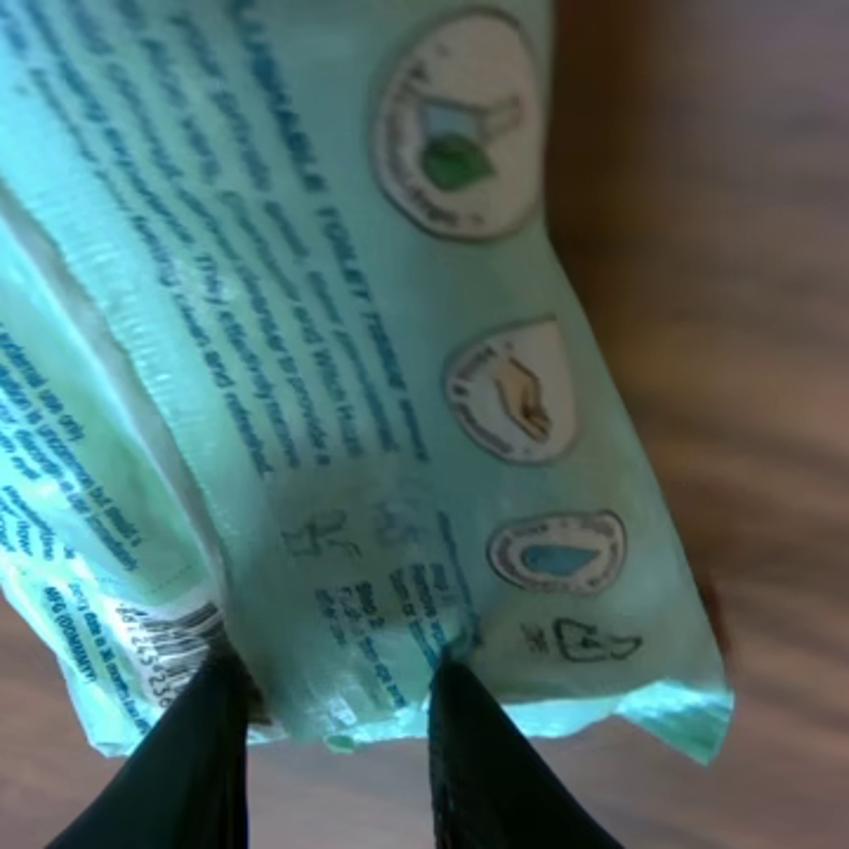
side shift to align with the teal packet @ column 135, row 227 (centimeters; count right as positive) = -2.1
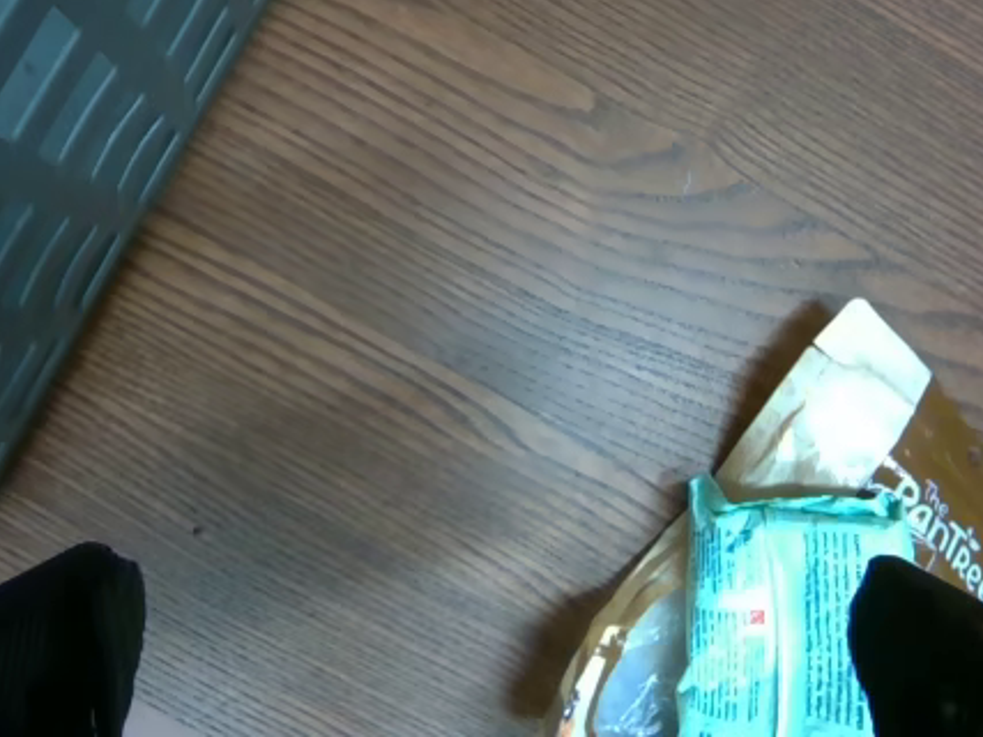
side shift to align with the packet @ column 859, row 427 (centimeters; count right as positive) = 13.2
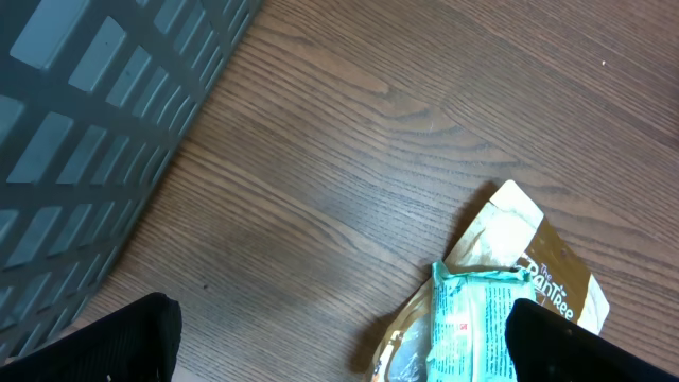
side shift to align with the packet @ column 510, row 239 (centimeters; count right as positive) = 13.2
